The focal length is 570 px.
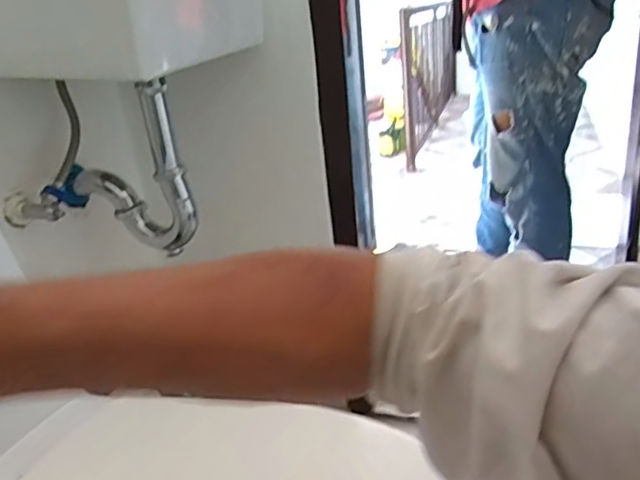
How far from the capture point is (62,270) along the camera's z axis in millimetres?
876

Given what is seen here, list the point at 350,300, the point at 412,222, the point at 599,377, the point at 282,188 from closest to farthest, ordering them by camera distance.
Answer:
1. the point at 599,377
2. the point at 350,300
3. the point at 282,188
4. the point at 412,222

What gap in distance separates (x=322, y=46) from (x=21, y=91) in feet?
1.330

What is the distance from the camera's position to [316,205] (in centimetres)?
92.5

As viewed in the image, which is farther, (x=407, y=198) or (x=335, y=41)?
(x=407, y=198)

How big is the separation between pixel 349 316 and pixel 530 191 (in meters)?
0.857

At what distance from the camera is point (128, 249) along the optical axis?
2.957 ft

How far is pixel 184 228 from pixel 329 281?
2.011 ft

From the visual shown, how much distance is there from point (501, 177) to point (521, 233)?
115mm

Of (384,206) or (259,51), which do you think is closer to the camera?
(259,51)

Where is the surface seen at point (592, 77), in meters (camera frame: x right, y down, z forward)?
(1.199, -0.716, 2.421)

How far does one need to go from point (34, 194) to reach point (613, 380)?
0.775m

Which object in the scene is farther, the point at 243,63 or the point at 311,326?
the point at 243,63

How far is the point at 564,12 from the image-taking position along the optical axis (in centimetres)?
85.3

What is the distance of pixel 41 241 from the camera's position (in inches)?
33.85

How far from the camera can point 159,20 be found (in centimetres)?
85.4

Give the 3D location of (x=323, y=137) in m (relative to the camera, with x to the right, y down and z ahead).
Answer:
(0.006, -0.161, 0.887)

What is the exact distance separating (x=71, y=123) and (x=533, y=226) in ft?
2.602

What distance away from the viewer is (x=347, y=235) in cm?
93.7

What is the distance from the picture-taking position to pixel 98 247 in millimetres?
893

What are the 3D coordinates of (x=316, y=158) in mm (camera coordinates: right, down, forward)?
(-5, -129, 901)

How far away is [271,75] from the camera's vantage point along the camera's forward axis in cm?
86.6

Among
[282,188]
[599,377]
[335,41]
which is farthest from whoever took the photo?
[282,188]
